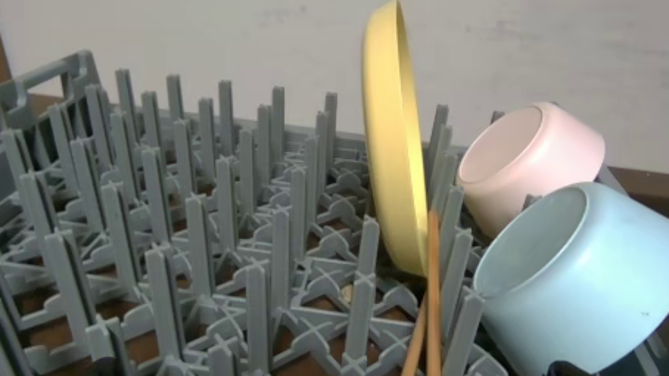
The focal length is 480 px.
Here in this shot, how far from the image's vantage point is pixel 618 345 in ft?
0.697

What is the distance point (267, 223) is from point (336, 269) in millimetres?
79

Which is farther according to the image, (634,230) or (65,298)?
(65,298)

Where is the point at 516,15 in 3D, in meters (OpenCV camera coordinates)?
(0.194, -0.184, 0.520)

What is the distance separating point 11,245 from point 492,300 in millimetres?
339

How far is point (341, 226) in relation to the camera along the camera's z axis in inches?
16.31

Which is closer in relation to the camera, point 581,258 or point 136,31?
point 581,258

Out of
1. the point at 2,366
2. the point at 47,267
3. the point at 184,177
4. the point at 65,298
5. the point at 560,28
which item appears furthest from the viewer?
the point at 560,28

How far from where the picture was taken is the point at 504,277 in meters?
0.255

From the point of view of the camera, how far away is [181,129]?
0.423m

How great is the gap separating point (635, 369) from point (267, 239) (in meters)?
0.259

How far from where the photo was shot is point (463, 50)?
543 millimetres

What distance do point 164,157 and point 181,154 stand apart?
7.6 cm

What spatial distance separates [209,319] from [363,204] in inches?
7.26

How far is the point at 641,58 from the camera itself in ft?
1.708

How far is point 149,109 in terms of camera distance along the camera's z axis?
490 mm

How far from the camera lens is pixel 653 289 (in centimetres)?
21.3

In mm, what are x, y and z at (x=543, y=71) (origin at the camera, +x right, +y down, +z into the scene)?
(233, -130, 541)

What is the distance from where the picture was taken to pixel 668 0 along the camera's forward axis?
49.5cm

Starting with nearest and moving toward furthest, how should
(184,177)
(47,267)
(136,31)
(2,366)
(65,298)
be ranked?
(2,366), (65,298), (47,267), (184,177), (136,31)

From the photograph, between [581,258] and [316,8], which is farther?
[316,8]

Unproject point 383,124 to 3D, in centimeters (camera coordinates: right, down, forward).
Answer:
(2.5, -3.2, 24.5)

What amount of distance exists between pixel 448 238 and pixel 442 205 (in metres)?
0.047
